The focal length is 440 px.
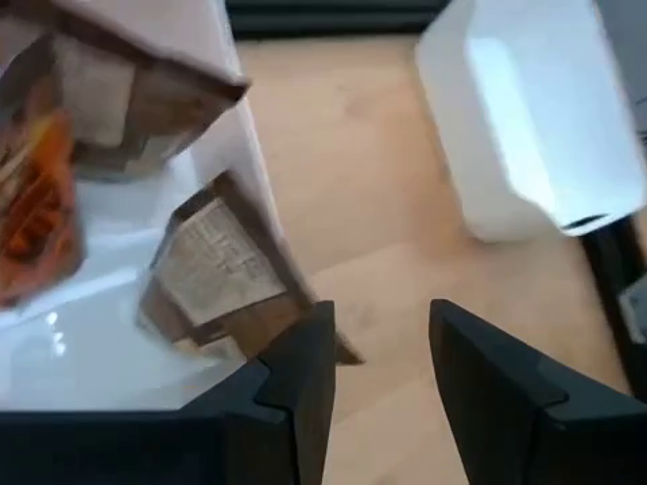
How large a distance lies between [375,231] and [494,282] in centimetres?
12.3

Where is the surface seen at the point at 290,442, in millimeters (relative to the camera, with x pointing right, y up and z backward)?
(-5, -29, -62)

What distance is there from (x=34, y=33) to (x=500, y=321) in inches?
13.66

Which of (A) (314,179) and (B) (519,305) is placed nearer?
(A) (314,179)

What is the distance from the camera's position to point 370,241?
0.309m

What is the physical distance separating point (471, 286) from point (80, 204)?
276mm

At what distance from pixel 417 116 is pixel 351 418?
0.233 meters

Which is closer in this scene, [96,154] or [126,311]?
[96,154]

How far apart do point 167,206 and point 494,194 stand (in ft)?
0.739

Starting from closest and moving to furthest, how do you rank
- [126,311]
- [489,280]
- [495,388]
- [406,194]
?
[495,388], [126,311], [406,194], [489,280]

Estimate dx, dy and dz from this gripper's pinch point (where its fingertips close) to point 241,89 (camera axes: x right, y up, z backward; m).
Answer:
(-0.041, 0.072, -0.040)

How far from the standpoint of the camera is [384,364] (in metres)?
0.297

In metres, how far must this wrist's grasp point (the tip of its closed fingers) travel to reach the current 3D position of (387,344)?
0.201

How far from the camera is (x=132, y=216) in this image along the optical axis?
235mm

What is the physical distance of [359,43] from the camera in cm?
33.4

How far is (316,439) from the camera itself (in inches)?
3.22

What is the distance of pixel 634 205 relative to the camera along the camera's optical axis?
33.7 centimetres

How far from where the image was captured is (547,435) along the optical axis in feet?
0.177

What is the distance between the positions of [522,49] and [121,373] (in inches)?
16.20

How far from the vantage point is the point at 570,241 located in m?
0.419

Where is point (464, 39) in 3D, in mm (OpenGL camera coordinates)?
(101, 145, -309)

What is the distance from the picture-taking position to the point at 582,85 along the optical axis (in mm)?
365

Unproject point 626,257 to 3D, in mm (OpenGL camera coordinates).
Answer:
(311, -16, -436)

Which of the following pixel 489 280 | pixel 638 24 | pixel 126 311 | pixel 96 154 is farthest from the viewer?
pixel 638 24

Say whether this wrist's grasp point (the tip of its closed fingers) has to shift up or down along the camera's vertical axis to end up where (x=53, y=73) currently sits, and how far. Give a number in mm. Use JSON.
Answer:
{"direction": "up", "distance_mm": 74}

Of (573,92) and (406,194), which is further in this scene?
(573,92)

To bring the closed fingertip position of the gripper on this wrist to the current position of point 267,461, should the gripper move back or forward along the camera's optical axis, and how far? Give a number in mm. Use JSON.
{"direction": "back", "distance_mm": 58}
